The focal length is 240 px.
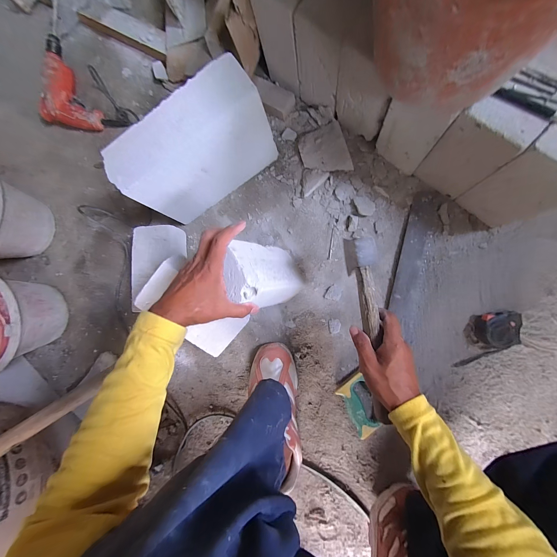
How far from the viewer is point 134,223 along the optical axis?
2.214 feet

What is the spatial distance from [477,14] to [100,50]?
0.92m

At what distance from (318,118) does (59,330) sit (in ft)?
2.80

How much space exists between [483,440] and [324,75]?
0.80 metres

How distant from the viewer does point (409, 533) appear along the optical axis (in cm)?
43.6

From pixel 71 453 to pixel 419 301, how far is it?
60.5 cm

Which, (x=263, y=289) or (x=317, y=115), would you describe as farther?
(x=317, y=115)

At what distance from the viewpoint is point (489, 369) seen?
1.658 feet

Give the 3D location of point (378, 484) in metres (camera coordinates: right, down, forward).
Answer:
(0.222, 0.455, 0.542)

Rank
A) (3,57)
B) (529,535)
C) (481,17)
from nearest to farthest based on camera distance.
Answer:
(481,17) → (529,535) → (3,57)

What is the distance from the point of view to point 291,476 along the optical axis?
0.47m

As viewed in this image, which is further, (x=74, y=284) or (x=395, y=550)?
(x=74, y=284)

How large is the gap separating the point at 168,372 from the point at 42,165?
765 mm

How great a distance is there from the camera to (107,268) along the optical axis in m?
0.66

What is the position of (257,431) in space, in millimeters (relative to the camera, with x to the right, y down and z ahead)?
(-27, 193, 310)

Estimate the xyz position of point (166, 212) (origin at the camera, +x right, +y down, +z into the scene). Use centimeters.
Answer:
(-24.9, -14.6, 54.5)

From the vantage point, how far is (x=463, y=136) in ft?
1.24

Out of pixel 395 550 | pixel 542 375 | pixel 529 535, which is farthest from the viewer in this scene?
pixel 542 375

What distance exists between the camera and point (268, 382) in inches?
16.12

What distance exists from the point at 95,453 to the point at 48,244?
68.0cm

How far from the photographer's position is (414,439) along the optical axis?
1.016ft

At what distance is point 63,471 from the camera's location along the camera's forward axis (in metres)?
0.26

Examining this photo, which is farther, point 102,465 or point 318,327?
point 318,327
